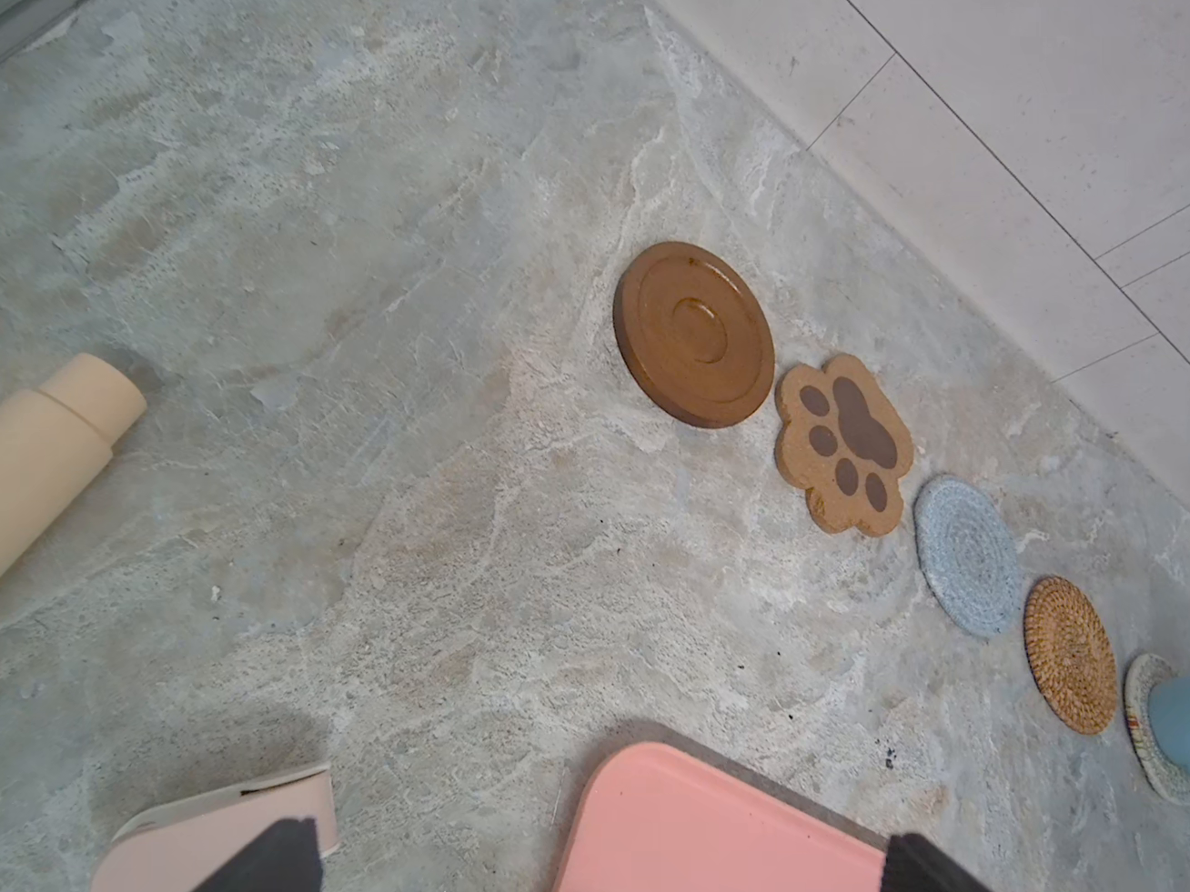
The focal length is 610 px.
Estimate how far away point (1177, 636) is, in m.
0.56
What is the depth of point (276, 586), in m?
0.23
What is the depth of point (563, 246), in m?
0.34
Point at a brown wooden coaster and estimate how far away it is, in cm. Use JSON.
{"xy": [689, 319], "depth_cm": 36.5}
